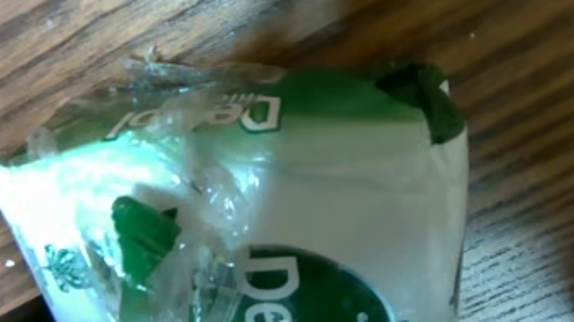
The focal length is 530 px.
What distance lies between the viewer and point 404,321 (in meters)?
0.064

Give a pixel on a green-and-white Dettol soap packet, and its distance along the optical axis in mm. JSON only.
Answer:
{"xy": [293, 241], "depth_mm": 60}

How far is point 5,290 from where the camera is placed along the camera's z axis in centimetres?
11.0

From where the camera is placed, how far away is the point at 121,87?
8.5 cm

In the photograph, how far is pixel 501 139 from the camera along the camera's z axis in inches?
3.25

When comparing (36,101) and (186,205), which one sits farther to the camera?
(36,101)

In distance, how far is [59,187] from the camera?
0.064 m

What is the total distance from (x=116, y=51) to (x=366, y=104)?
0.042 meters

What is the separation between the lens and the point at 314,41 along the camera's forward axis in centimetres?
7.8

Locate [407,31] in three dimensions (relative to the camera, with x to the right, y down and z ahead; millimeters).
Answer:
(18, -19, 76)

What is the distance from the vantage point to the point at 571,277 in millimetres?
95

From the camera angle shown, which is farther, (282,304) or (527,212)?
(527,212)

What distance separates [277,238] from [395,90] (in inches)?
0.96

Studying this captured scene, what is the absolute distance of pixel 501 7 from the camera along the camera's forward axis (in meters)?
0.072

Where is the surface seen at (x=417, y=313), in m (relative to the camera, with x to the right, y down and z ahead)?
(0.016, 0.018, 0.063)

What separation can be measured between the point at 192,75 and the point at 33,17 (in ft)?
0.083
